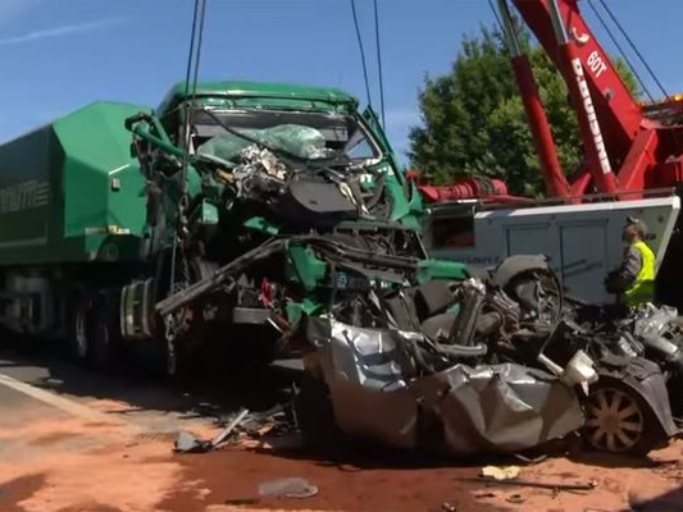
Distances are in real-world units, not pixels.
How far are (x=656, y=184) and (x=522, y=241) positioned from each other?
2.18 meters

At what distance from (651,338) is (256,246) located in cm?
353

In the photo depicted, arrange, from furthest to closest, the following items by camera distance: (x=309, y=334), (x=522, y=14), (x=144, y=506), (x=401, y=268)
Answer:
(x=522, y=14), (x=401, y=268), (x=309, y=334), (x=144, y=506)

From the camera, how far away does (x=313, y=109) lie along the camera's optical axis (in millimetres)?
10979

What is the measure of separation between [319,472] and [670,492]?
225cm

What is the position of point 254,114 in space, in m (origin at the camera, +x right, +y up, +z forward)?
(-0.90, 1.46, 10.65)

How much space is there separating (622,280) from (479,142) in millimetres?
20772

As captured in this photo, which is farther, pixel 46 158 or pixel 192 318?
pixel 46 158

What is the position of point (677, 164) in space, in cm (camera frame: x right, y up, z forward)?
(477, 130, 1463)

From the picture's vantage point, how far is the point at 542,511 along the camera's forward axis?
19.3ft

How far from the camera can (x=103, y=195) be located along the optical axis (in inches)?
485

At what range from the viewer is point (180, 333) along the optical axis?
9.31 m

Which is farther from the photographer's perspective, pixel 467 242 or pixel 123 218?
pixel 467 242

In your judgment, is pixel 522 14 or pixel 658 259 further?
pixel 522 14

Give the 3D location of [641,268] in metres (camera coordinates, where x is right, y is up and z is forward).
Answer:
(2.64, -0.11, 9.08)

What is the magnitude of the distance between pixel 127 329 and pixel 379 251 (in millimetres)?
2870

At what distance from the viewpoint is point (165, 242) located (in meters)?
9.95

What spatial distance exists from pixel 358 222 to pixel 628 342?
2.95 metres

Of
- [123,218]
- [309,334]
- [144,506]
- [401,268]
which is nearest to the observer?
[144,506]

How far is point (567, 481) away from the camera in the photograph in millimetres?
6451

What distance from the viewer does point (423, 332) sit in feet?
24.6

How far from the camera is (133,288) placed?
1044 centimetres

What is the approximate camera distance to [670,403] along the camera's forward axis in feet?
24.7
